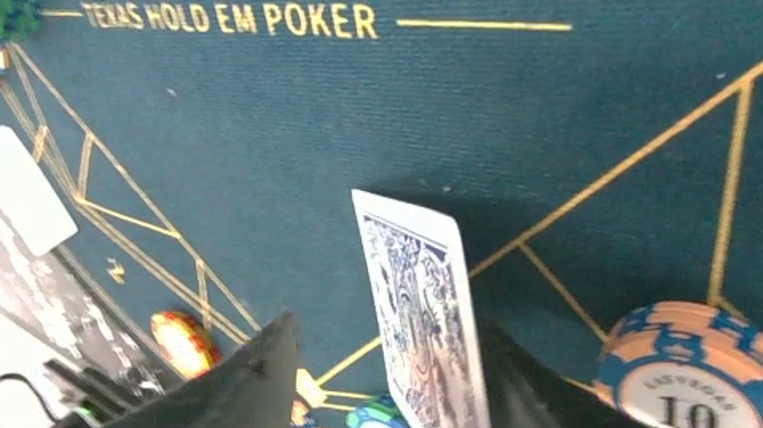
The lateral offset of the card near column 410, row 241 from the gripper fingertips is 0.7 cm to the right.
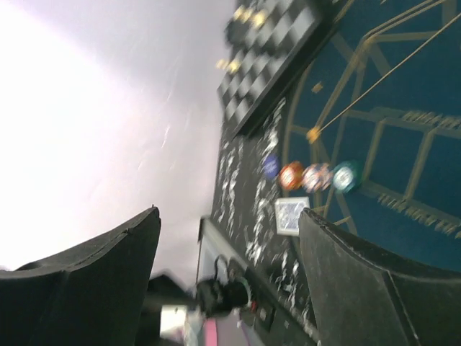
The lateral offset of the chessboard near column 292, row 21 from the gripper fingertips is 10.1 cm to the right.
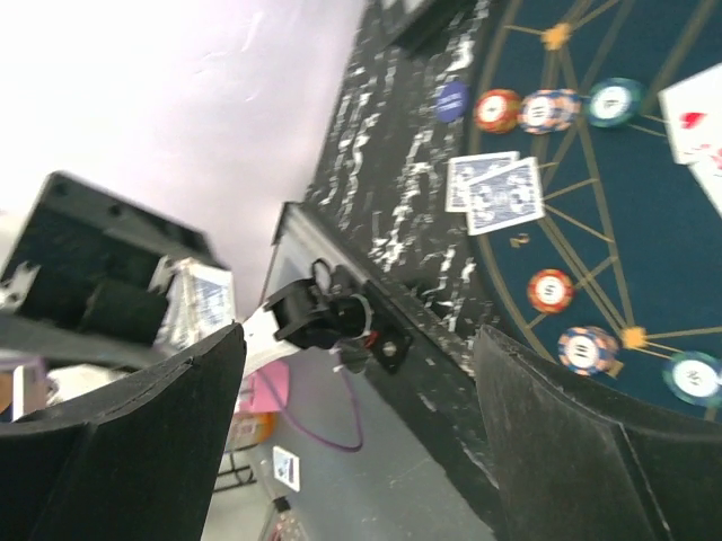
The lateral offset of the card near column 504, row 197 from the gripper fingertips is 15.3 cm to the right.
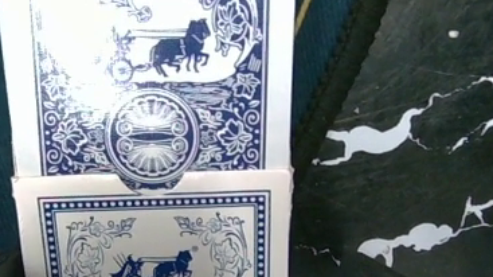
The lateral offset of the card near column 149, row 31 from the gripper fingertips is 0.7 cm to the left.
